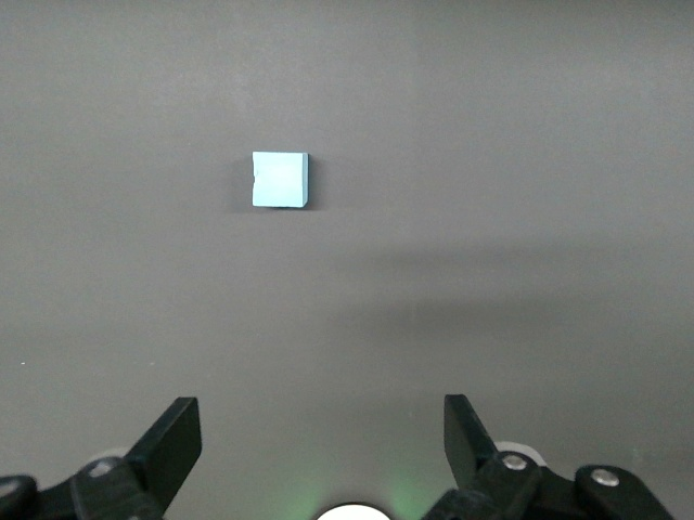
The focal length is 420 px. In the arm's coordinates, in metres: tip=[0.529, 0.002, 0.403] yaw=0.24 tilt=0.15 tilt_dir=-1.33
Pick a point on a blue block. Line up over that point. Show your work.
Blue block: pixel (280, 186)
Where the gripper would land: (342, 237)
Gap right in the image: about -0.069 m
Gap up in the image: about 0.071 m
Image right, in the arm's axes = (cos(yaw), sin(yaw)) = (cos(0.24), sin(0.24)) = (0.971, 0.238)
Image up, in the arm's axes = (-sin(yaw), cos(yaw)) = (-0.238, 0.971)
Move = gap right * image right + gap up * image up = -0.069 * (0.971, 0.238) + 0.071 * (-0.238, 0.971) = (-0.084, 0.053) m
New position = tip + move = (0.529, 0.002) + (-0.084, 0.053) = (0.445, 0.055) m
Length of the move = sqrt((-0.084)^2 + 0.053^2) = 0.099 m
Lined up before moving (within 0.02 m)? 0.099 >= 0.02, so no
